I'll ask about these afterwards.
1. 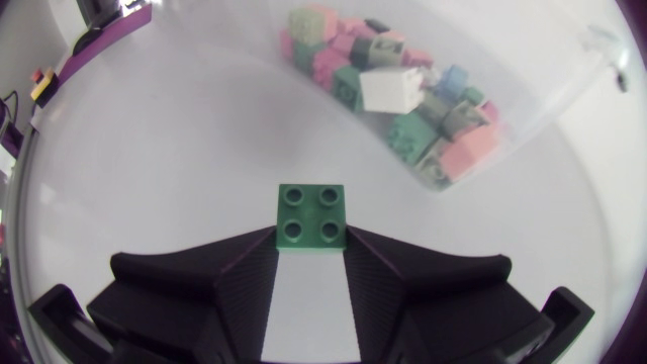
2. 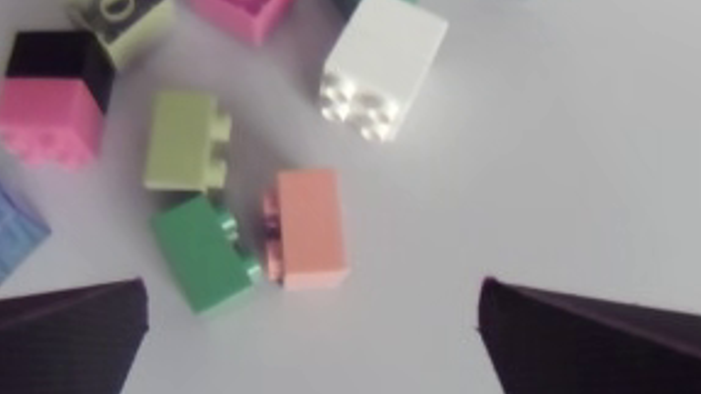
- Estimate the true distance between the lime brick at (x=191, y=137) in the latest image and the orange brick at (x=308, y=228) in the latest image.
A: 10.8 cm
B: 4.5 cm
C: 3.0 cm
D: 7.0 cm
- B
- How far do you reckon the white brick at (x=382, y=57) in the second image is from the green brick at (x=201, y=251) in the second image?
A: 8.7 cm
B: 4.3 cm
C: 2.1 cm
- A
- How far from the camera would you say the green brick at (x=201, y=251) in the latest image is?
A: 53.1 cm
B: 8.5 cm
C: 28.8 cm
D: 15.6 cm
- D
